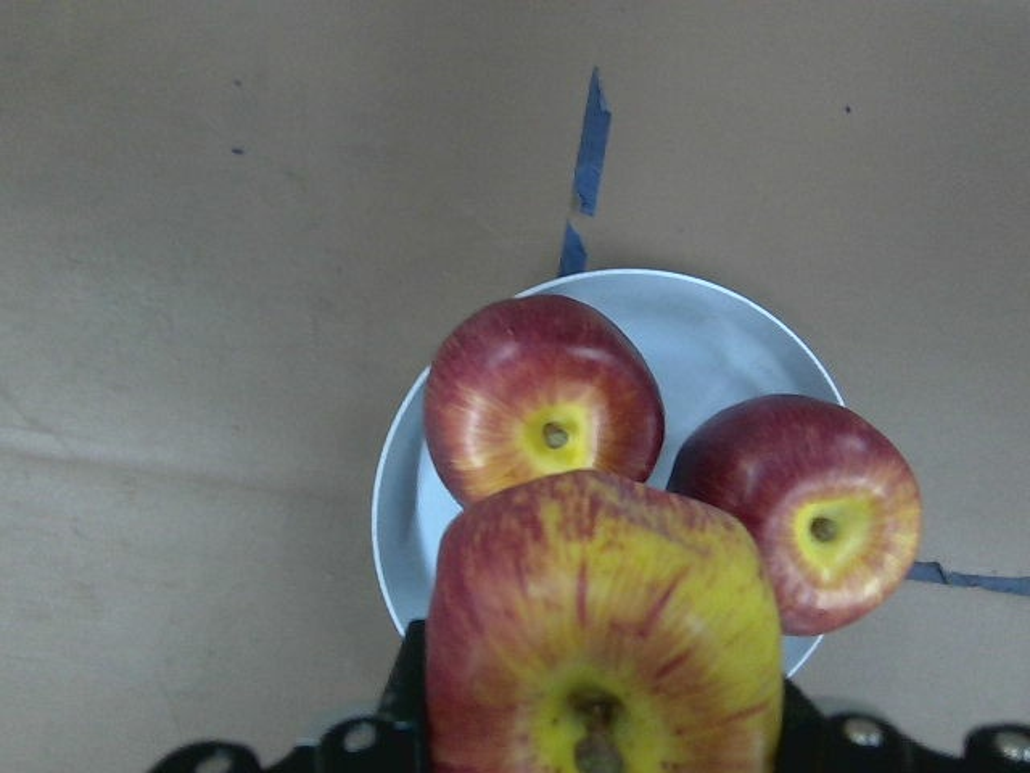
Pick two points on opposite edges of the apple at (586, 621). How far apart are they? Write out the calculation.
Physical size ≈ 5.9 cm
Opposite edges: (427, 621), (778, 621)
Size in pixels = 778 - 427 = 351 px
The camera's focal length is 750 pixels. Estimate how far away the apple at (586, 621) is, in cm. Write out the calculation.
Depth = focal length * physical size / size in pixels = 750 * 5.9 / 351 = 12.6 cm
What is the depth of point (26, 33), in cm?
25.7
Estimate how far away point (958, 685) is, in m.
0.309
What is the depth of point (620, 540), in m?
0.124
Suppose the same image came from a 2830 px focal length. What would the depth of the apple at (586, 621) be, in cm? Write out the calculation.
Depth = focal length * physical size / size in pixels = 2830 * 5.9 / 351 = 47.6 cm
